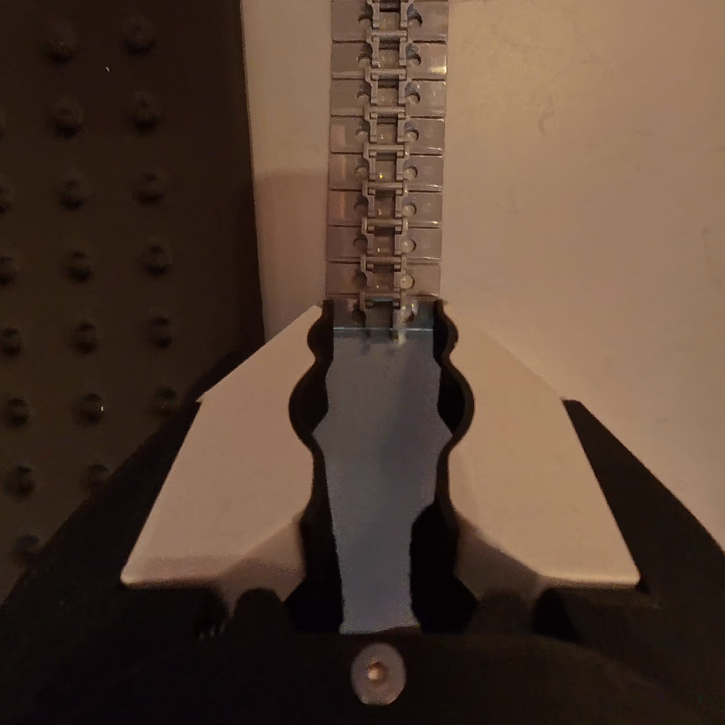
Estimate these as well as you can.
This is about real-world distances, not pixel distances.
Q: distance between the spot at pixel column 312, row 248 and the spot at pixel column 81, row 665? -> They're about 129 mm apart.
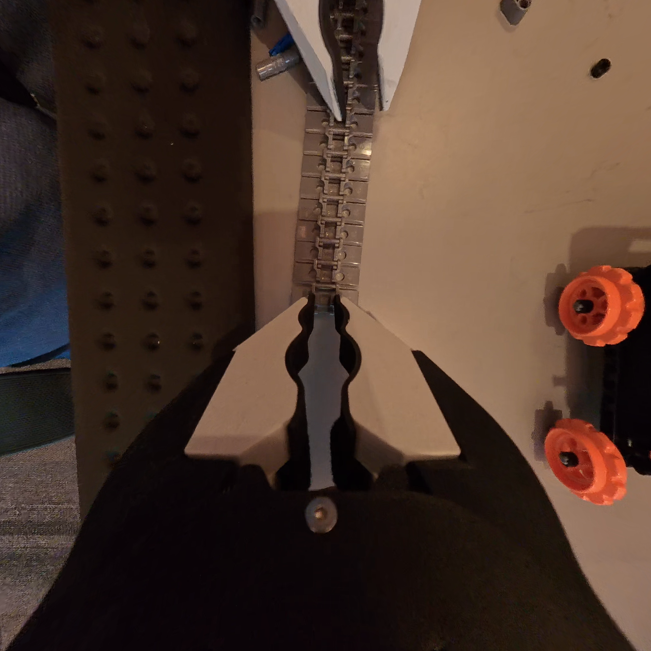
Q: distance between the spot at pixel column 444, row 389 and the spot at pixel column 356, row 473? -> They're about 113 mm apart.
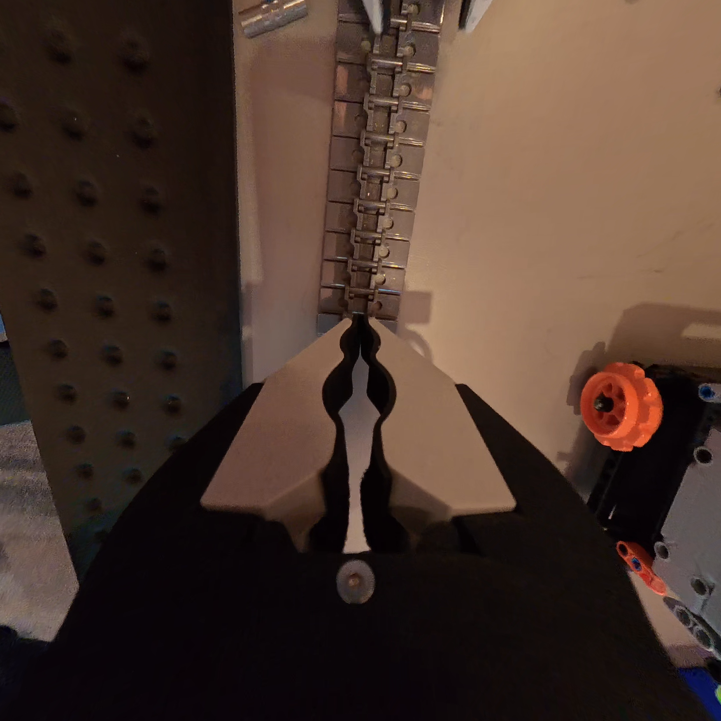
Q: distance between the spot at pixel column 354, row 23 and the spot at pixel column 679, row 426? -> They're about 212 mm apart.
